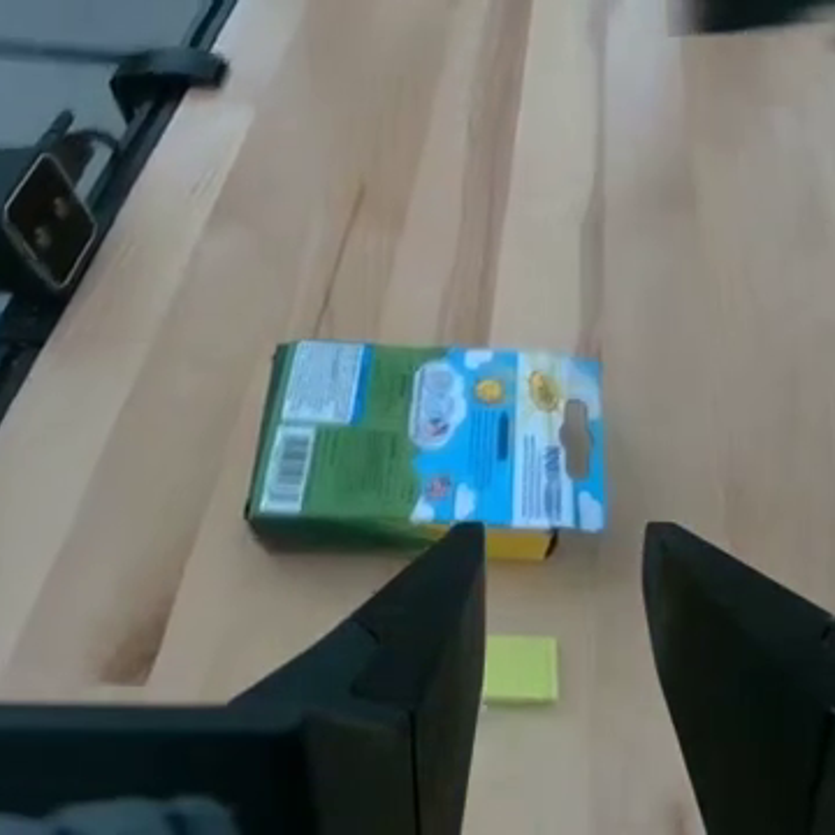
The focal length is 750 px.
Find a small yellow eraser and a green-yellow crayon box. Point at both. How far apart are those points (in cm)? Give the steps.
Small yellow eraser: pixel (520, 676), depth ≈ 23.6 cm
Green-yellow crayon box: pixel (423, 439), depth ≈ 25.5 cm
Offset in the image plane ≈ 8.1 cm
Depth offset = 25.5 - 23.6 = 1.9 cm
Distance = sqrt(offset in the image plane^2 + depth offset^2) = sqrt(8.1^2 + 1.9^2) = 8.3 cm
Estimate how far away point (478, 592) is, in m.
0.089
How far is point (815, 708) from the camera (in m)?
0.060
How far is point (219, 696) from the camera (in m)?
0.234
